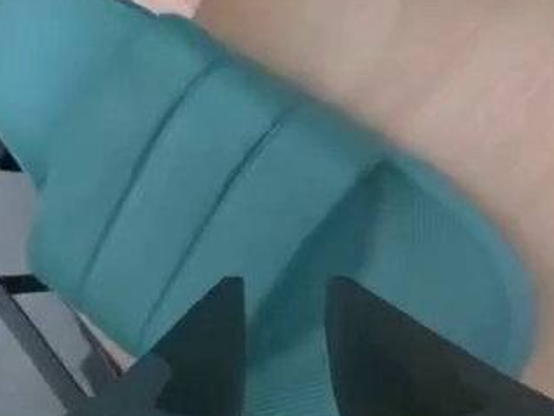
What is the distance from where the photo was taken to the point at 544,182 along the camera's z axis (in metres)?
0.16

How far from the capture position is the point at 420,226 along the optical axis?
0.15 m

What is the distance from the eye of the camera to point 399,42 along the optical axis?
0.18 metres

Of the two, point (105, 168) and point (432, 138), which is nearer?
point (105, 168)

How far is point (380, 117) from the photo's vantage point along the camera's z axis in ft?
0.58

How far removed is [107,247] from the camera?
0.477ft

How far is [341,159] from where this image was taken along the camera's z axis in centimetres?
13.7

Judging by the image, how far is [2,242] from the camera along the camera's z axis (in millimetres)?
1860

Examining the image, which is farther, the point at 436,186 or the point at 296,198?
the point at 436,186

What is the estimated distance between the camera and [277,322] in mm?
142

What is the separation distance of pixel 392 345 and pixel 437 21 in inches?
4.81

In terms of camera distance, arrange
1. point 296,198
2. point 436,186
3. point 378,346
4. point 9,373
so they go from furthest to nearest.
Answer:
1. point 9,373
2. point 436,186
3. point 296,198
4. point 378,346

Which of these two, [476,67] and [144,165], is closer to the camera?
[144,165]

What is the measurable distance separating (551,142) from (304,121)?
0.07 m

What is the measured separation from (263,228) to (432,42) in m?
0.08

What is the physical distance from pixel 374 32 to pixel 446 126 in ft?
0.13

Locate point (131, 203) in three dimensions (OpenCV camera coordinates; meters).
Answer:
(-0.038, -0.001, 0.144)

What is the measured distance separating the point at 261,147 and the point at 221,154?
0.40 inches

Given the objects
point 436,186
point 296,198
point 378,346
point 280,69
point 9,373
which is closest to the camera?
point 378,346

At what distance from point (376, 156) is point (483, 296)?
0.04 m

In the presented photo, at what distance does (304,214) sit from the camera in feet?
0.44

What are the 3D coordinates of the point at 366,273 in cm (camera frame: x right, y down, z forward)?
(2.3, 1.7, 14.8)

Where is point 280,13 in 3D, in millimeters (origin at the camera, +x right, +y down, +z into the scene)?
(1, -68, 196)
